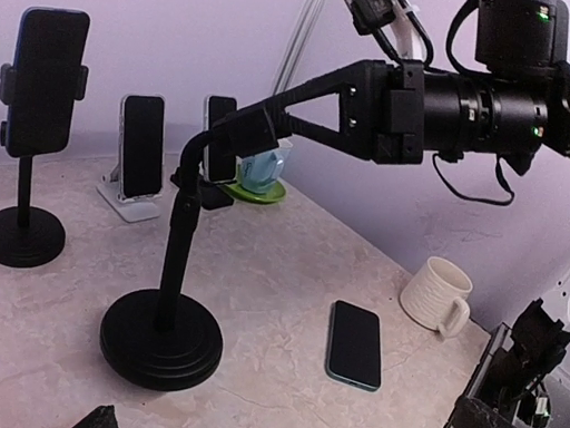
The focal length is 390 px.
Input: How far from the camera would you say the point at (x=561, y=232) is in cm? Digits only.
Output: 61
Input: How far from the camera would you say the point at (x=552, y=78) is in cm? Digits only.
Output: 22
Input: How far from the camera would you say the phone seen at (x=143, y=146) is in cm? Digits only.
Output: 54
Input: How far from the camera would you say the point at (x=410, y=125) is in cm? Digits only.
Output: 23
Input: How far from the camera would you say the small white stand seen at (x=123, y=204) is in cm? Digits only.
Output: 56
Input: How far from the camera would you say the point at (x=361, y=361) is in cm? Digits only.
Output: 46
